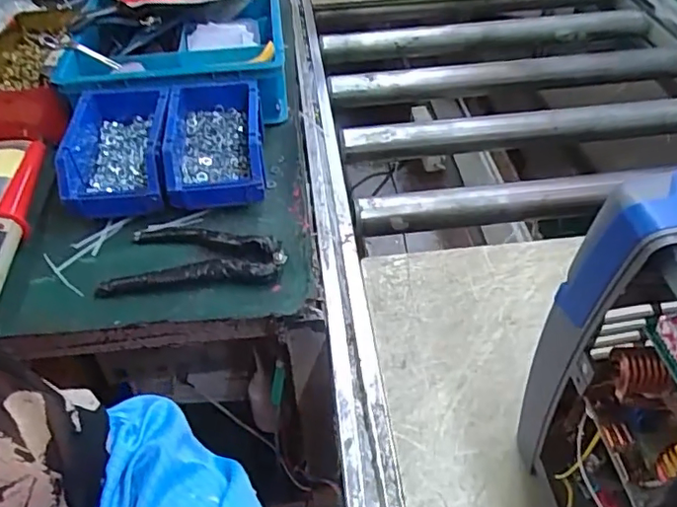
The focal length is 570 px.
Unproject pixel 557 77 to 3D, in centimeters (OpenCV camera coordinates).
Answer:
(36.4, -29.3, 94.9)

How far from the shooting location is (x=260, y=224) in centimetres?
61.4

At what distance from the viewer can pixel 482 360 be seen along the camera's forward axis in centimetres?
51.0

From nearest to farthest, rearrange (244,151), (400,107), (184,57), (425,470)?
(425,470), (244,151), (184,57), (400,107)

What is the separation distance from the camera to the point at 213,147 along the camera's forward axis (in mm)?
680

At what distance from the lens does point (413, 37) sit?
1.01 meters

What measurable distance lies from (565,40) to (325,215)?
68.9 centimetres

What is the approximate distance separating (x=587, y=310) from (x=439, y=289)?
0.24m

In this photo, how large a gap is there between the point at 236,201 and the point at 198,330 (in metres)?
0.15

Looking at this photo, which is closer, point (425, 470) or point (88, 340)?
point (425, 470)

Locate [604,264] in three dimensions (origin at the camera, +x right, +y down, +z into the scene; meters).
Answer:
(0.143, 0.006, 0.305)

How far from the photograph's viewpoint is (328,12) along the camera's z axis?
111.9 centimetres

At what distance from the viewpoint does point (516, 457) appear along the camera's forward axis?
17.57 inches

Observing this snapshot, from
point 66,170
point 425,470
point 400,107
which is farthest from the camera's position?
point 400,107

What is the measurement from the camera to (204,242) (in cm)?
58.7

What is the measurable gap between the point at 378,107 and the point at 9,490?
0.77m

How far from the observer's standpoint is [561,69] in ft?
3.09

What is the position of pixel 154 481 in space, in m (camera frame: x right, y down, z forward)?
(-0.105, 0.130, 0.324)

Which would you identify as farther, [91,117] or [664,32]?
[664,32]

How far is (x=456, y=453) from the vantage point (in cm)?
44.7

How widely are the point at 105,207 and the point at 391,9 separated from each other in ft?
2.40

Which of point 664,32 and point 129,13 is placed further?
point 664,32

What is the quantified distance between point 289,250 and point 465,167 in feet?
2.19
